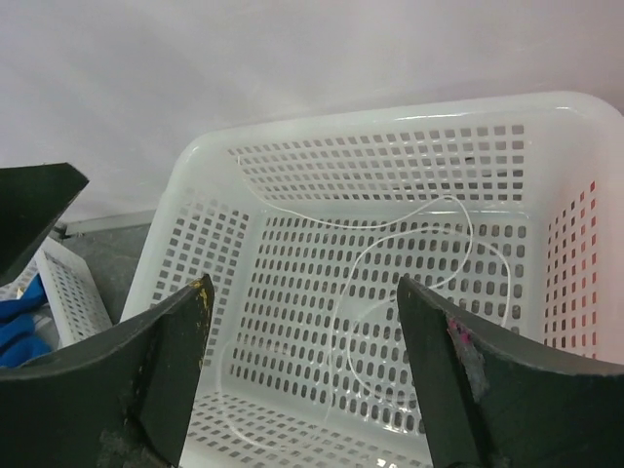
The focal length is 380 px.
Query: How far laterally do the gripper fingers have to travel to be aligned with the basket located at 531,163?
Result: My estimate is 0.154 metres right.
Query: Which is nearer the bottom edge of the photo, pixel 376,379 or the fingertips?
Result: Pixel 376,379 is closer to the bottom edge than the fingertips.
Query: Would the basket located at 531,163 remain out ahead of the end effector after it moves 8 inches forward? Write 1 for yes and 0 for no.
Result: 0
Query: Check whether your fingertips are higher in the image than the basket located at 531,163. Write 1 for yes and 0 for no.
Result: 0.
